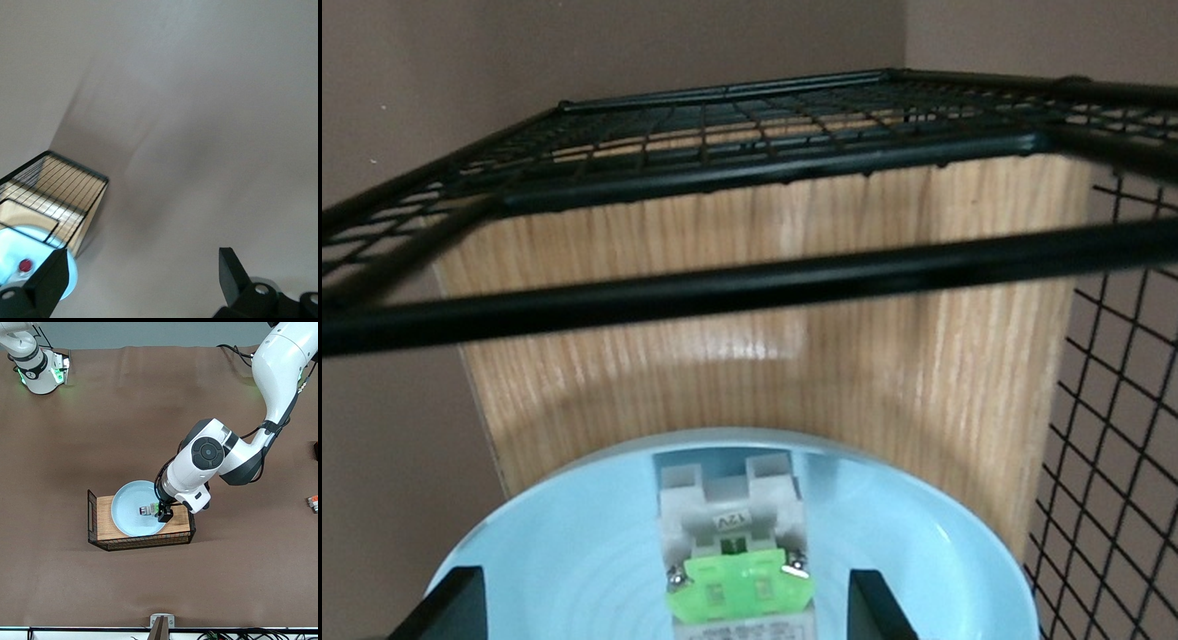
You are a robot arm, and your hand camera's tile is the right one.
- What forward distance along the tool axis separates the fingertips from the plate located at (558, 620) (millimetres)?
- 30 millimetres
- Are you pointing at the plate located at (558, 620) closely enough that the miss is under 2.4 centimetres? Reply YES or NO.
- NO
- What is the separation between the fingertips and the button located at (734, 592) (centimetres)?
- 2.1 centimetres
